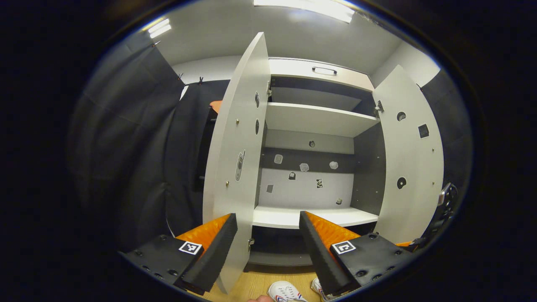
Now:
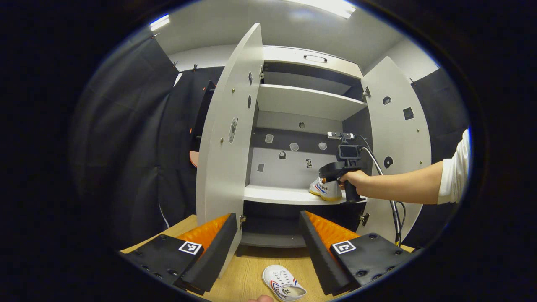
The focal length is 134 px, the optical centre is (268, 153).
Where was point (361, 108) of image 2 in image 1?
[373, 124]
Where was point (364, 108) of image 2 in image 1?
[377, 123]
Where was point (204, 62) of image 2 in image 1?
[210, 75]
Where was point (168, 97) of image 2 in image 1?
[174, 112]
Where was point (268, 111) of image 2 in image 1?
[277, 130]
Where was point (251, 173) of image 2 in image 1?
[260, 194]
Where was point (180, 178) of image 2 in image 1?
[187, 193]
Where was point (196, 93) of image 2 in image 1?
[203, 108]
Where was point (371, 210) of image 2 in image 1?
[382, 230]
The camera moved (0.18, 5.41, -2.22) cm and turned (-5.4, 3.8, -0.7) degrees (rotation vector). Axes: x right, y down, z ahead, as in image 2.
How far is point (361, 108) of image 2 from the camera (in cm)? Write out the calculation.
Same point in image 1: (373, 124)
Lens distortion: too large to triangulate
Depth ≈ 49.6 cm
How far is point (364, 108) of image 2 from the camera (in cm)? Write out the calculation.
Same point in image 1: (377, 123)
Lens distortion: too large to triangulate
Depth ≈ 47.2 cm
